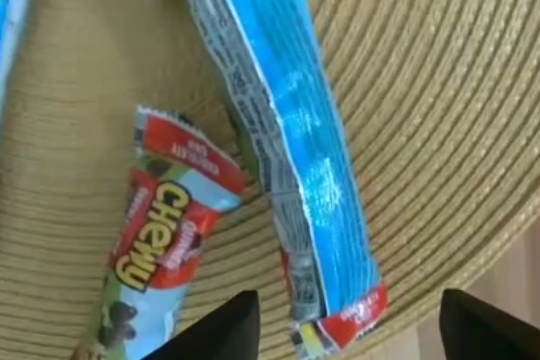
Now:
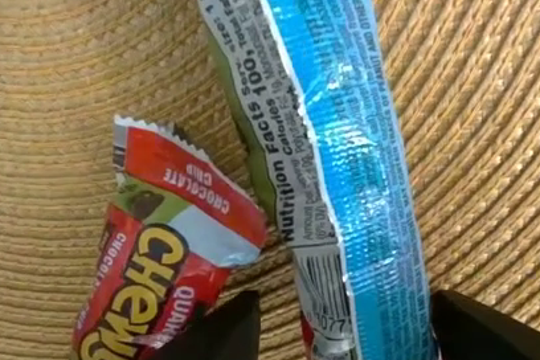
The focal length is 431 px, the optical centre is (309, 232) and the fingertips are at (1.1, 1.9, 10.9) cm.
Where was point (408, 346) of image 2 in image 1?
[352, 260]
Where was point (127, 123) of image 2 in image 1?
[146, 112]
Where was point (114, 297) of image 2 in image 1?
[140, 230]
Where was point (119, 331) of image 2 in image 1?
[144, 253]
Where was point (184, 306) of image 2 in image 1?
[189, 235]
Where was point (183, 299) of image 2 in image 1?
[188, 231]
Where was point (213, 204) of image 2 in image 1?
[207, 168]
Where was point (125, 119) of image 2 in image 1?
[144, 109]
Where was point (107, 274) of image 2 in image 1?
[134, 215]
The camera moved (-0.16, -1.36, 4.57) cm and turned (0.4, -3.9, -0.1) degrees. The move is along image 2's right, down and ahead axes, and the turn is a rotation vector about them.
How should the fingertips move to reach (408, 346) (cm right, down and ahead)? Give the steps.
Match in image 1: (352, 260)
Lens distortion: small
Without the rotation = (352, 260) rotated by (-0.4, 3.9, 0.1) degrees = (382, 263)
Shift in y = 263 - 346 = -83 px
Pixels from centre = 263 - 232 = 31 px
Depth = (focal length × move down - pixels from centre × move ahead) / shift = (431 × (-1.36) - 31 × 4.57) / (-83) = (-586.16 - 141.67) / (-83) = -727.83 / (-83) = 8.8 cm
Right of the camera = (x - centre x) × depth / focal length = (408 - 309) × 8.8 / 431 = 2.0 cm
Down from the camera = (y - centre y) × depth / focal length = (346 - 232) × 8.8 / 431 = 2.3 cm
From the fingertips = (right, down, depth) - fingertips = (2.0, 2.3, 8.8) - (1.1, 1.9, 10.9) = (0.9, 0.4, -2.1) cm
Between the fingers? yes
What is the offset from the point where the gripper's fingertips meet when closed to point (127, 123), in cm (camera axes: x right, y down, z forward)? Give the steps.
Match in image 1: (146, 112)
Lens distortion: small
Without the rotation = (146, 112) rotated by (-0.4, 3.9, 0.1) degrees = (179, 118)
Shift in x = 179 - 127 = 52 px
Pixels from centre = 179 - 309 = -130 px
Depth = (focal length × move right - pixels from centre × move ahead) / shift = (431 × (-0.16) - (-130) × 4.57) / 52 = (-68.96 - (-594.1)) / 52 = 525.14 / 52 = 10.1 cm
Right of the camera = (x - centre x) × depth / focal length = (127 - 309) × 10.1 / 431 = -4.3 cm
Down from the camera = (y - centre y) × depth / focal length = (123 - 232) × 10.1 / 431 = -2.6 cm
From the fingertips = (right, down, depth) - fingertips = (-4.3, -2.6, 10.1) - (1.1, 1.9, 10.9) = (-5.4, -4.5, -0.8) cm
Between the fingers? no
